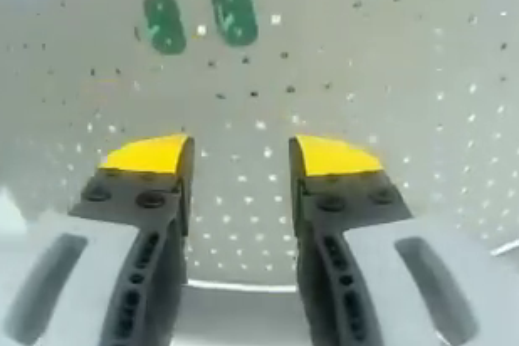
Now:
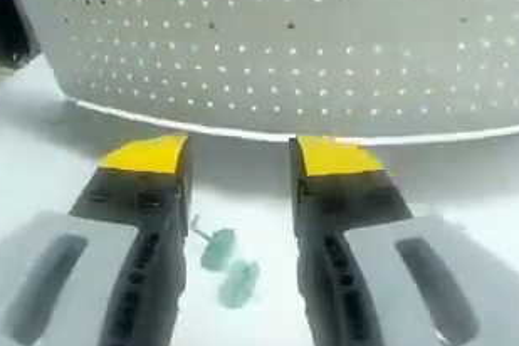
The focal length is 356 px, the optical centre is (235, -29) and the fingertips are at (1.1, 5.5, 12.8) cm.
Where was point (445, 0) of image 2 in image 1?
[448, 129]
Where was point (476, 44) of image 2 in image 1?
[483, 162]
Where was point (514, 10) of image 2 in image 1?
out of view
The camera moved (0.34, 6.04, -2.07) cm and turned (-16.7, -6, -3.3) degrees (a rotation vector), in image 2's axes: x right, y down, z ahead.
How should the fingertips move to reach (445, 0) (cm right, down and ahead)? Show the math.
In image 1: (448, 129)
Lens distortion: too large to triangulate
Depth by eye: about 25.2 cm
Right of the camera: about 17.0 cm
Down from the camera: about 2.4 cm
Offset = (right, down, depth) - fingertips = (17.0, 2.4, 25.2) - (1.1, 5.5, 12.8) = (15.9, -3.1, 12.4) cm
Would closing now pinch that exact spot? no
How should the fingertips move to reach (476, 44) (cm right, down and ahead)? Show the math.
In image 1: (483, 162)
Lens distortion: too large to triangulate
Depth by eye: about 25.5 cm
Right of the camera: about 21.0 cm
Down from the camera: about 6.4 cm
Offset = (right, down, depth) - fingertips = (21.0, 6.4, 25.5) - (1.1, 5.5, 12.8) = (19.9, 0.9, 12.7) cm
Would closing now pinch that exact spot? no
